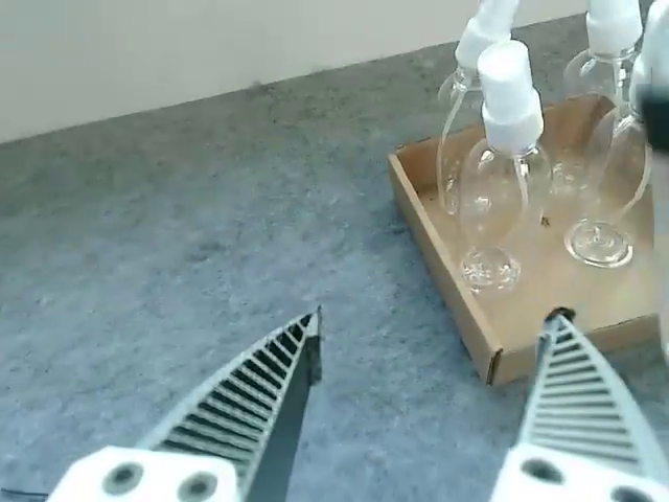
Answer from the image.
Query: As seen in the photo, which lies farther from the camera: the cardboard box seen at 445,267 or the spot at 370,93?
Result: the spot at 370,93
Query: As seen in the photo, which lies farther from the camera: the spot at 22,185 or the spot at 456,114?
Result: the spot at 22,185
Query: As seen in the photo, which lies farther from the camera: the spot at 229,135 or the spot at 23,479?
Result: the spot at 229,135
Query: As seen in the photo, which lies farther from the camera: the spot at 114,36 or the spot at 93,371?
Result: the spot at 114,36
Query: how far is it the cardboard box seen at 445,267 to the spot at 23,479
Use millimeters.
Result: 249 millimeters
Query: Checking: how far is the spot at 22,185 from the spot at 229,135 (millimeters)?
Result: 185 millimeters
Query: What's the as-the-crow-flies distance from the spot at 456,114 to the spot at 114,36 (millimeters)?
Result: 315 millimeters
